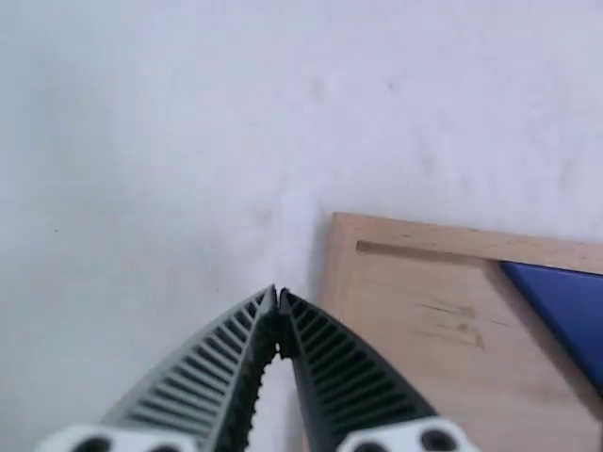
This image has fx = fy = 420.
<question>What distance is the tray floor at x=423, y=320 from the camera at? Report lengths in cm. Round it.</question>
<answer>16 cm</answer>
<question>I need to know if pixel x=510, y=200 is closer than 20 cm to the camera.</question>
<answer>yes</answer>
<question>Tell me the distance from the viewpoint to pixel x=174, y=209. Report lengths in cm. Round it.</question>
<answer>17 cm</answer>
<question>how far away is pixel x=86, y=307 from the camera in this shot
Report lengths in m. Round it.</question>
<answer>0.17 m</answer>
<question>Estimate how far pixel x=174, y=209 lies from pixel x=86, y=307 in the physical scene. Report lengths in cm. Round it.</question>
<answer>5 cm</answer>
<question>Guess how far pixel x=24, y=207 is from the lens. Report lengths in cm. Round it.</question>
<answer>17 cm</answer>
